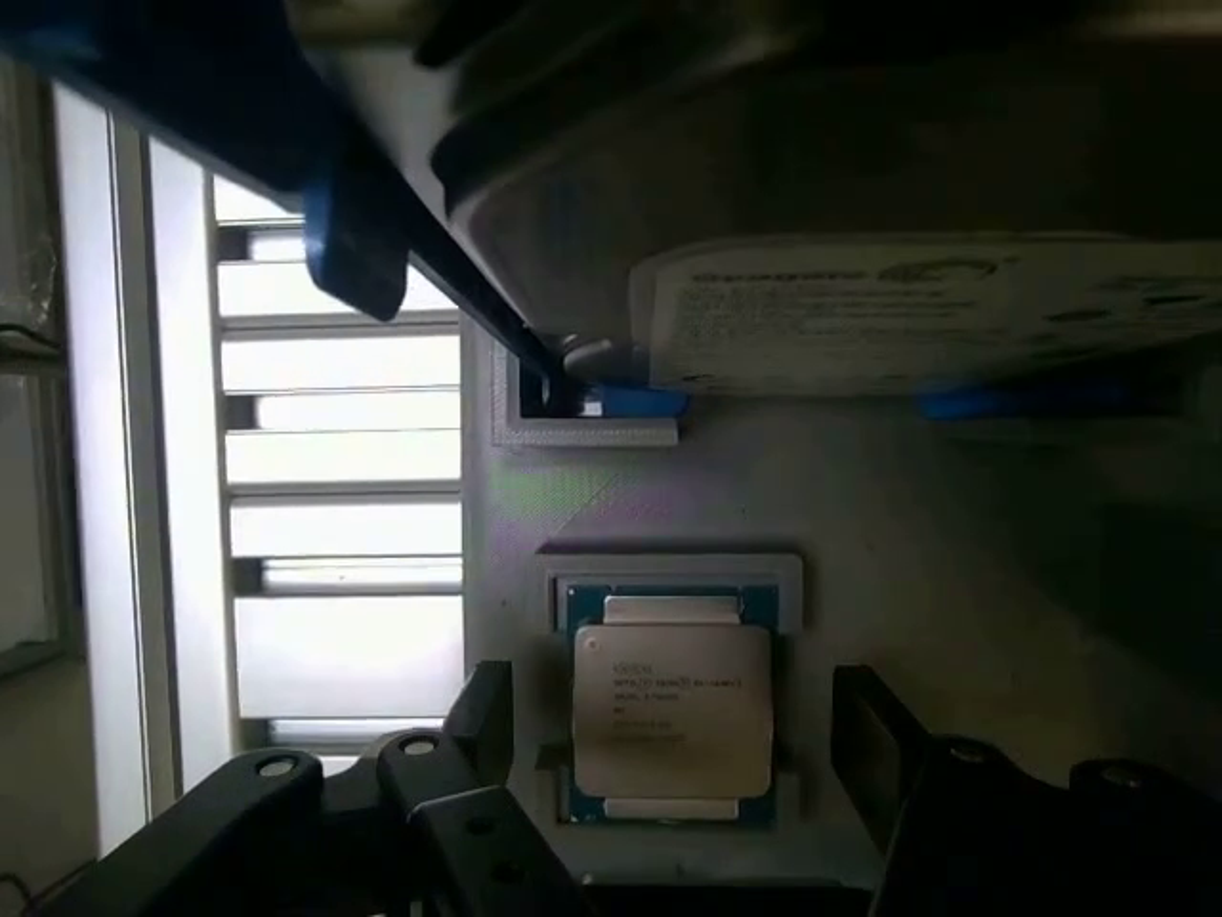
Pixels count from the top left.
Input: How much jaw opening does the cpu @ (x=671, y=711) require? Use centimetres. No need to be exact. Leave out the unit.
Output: 4
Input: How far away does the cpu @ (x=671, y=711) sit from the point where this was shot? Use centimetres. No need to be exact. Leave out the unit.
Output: 16
